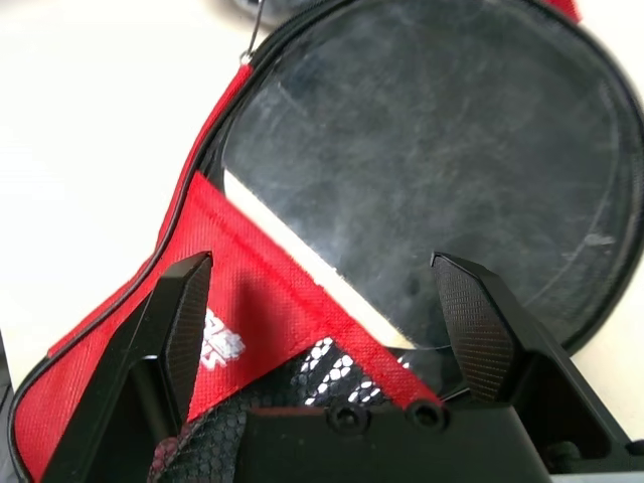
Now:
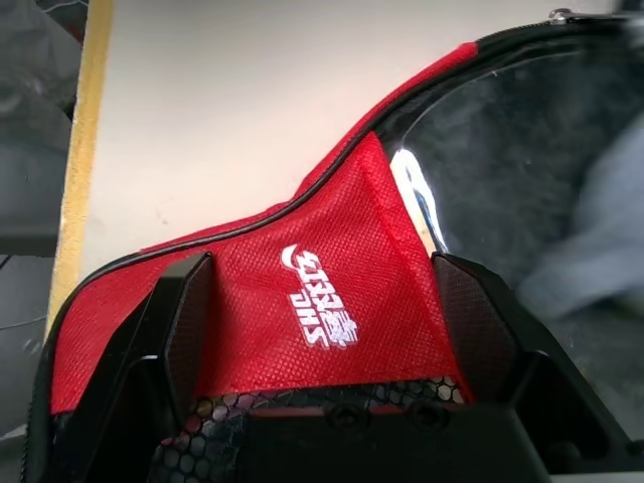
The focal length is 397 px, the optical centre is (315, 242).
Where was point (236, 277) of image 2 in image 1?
hidden
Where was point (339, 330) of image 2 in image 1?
[228, 347]
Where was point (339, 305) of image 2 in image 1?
[221, 326]
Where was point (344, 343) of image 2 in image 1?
[236, 354]
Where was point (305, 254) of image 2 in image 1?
hidden
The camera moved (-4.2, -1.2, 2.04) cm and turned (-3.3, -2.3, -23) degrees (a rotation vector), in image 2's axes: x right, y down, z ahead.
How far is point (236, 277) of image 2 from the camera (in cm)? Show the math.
In image 1: hidden, so can't triangulate
Depth ≈ 12.6 cm
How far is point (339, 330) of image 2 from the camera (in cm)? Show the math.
In image 1: (228, 347)
Lens distortion: small
Without the rotation = (228, 347) rotated by (3.3, 2.3, 23) degrees = (216, 284)
Disparity in x = 216 - 339 = -123 px
Pixels from centre = 216 - 315 = -99 px
Depth = (focal length × move right - pixels from centre × move ahead) / disparity = (397 × (-4.2) - (-99) × 2.04) / (-123) = (-1667.4 - (-201.96)) / (-123) = -1465.44 / (-123) = 11.9 cm
